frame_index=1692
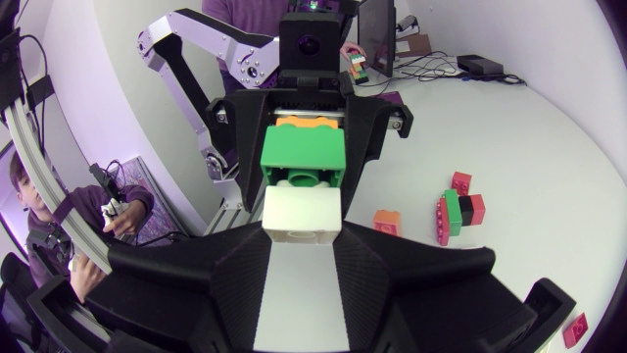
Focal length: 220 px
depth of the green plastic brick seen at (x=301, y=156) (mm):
95
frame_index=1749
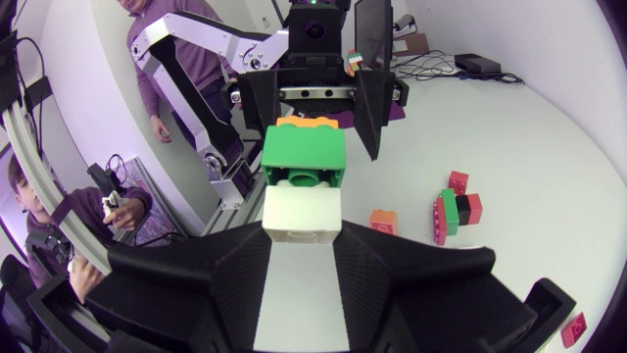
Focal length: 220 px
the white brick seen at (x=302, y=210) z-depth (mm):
97
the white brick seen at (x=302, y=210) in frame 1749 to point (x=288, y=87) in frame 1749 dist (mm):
120
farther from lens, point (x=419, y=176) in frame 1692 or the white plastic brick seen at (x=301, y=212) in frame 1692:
point (x=419, y=176) in frame 1692
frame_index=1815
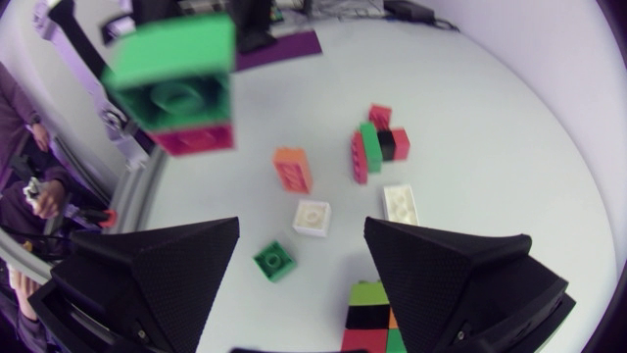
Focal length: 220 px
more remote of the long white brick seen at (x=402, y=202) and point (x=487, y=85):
point (x=487, y=85)
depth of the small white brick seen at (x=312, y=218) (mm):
230
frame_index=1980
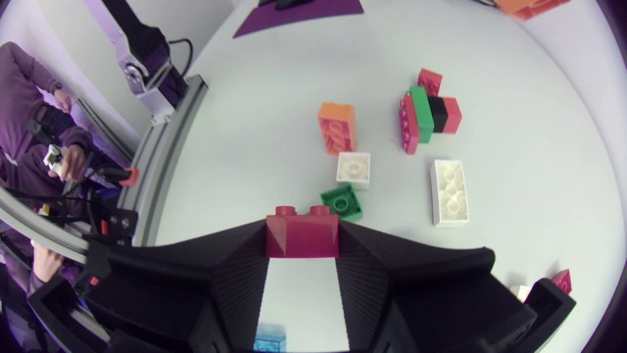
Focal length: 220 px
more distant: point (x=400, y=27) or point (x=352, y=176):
point (x=400, y=27)
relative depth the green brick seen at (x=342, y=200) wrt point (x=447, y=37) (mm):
-125
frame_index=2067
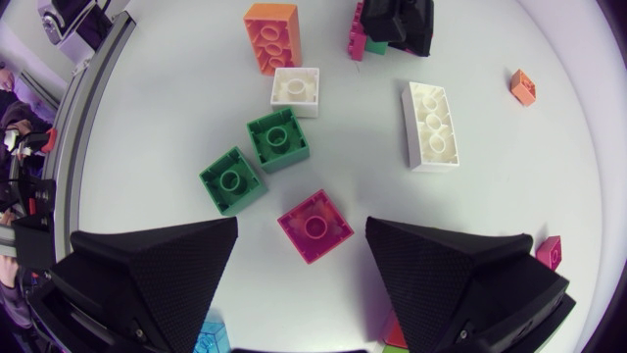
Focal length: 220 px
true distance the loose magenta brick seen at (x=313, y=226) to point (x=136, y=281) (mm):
99
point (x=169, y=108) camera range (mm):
175
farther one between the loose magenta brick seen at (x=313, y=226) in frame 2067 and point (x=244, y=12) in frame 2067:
point (x=244, y=12) in frame 2067
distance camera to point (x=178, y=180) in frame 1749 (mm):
1252
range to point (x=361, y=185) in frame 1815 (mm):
264
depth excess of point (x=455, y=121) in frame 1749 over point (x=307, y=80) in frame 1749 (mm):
285
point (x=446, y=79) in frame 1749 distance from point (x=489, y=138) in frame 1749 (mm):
462
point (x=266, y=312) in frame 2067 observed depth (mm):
127
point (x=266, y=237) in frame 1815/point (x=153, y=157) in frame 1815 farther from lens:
point (x=153, y=157) in frame 1815
